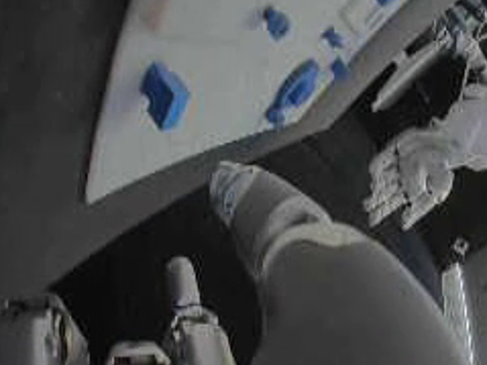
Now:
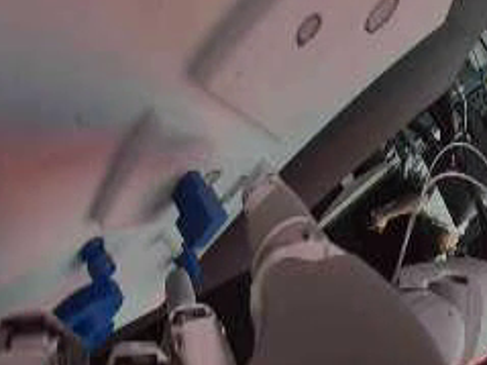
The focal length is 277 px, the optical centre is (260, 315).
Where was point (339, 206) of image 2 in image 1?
[394, 85]
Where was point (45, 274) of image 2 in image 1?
[309, 38]
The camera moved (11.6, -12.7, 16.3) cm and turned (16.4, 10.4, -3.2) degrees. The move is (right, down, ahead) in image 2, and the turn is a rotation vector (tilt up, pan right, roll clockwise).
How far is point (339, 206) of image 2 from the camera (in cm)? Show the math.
In image 1: (394, 85)
Lens distortion: too large to triangulate
Depth ~ 154.8 cm
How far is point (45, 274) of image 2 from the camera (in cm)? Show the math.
In image 1: (309, 38)
Lens distortion: too large to triangulate
Depth ~ 10.8 cm
